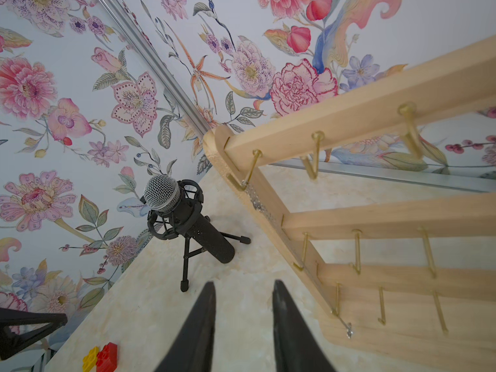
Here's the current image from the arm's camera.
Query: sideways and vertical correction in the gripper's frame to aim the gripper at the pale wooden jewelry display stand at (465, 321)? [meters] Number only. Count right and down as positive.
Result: (0.217, 0.131)
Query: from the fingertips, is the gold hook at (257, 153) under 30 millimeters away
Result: no
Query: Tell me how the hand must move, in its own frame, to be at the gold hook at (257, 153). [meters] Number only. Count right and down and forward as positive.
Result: (0.008, -0.034, 0.069)
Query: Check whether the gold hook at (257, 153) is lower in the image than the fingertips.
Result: no
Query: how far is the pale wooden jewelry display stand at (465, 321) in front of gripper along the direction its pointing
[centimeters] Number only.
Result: 7.0
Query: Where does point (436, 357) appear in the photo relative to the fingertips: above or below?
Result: below
